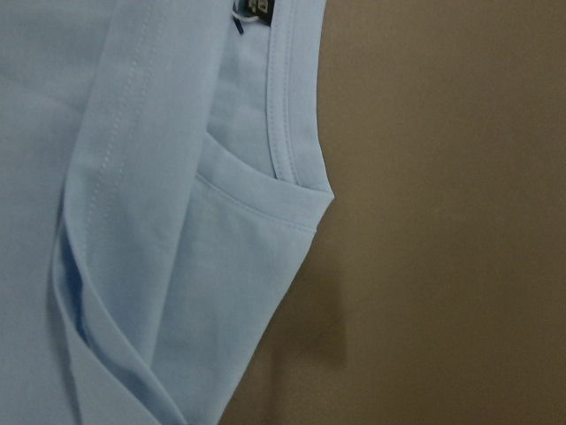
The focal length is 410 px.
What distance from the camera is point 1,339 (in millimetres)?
152

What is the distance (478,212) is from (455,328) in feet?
0.20

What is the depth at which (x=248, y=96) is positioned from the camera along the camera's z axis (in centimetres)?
18.8

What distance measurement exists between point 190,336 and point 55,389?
0.174 ft

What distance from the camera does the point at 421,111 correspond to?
0.21 meters

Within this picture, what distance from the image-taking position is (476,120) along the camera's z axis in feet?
0.73

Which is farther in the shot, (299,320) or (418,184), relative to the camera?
(418,184)

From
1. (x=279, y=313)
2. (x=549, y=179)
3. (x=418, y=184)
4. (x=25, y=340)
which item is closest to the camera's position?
(x=25, y=340)

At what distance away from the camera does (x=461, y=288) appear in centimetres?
21.1

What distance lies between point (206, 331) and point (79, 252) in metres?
0.06

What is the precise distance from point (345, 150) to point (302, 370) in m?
0.10

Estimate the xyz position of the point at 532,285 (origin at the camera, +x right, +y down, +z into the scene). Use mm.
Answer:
(136, 41, 224)

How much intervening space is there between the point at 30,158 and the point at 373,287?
0.519 feet

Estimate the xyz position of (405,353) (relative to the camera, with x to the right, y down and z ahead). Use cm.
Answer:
(5.9, 7.0, 20.0)

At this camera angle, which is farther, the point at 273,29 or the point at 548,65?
the point at 548,65

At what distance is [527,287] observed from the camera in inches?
8.76

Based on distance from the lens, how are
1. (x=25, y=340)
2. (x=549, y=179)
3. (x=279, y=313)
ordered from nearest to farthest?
(x=25, y=340)
(x=279, y=313)
(x=549, y=179)

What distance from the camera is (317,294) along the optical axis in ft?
0.62

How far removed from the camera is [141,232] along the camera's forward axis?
16.7 cm

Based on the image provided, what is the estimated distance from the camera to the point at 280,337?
18.3 cm

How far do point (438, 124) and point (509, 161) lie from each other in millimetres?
48

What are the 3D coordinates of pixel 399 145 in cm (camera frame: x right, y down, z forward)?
(5.9, -3.3, 20.8)

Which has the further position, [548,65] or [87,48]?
[548,65]
